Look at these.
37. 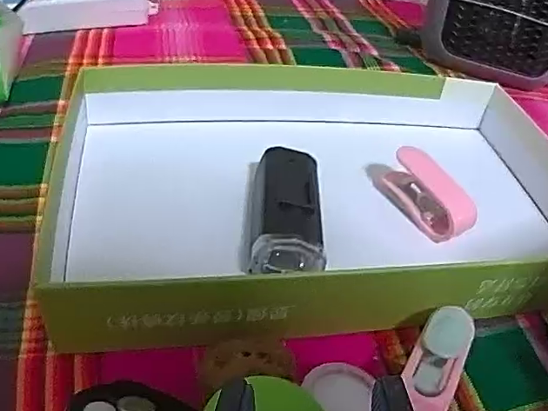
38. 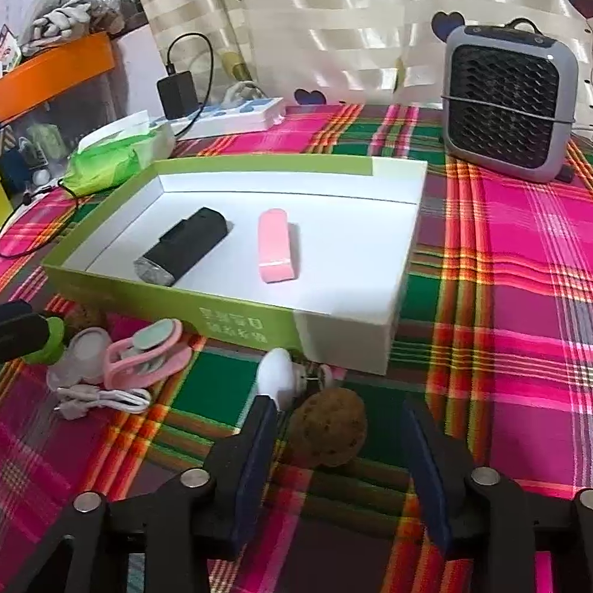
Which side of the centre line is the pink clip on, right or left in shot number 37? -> right
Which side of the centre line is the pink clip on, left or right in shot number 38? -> left
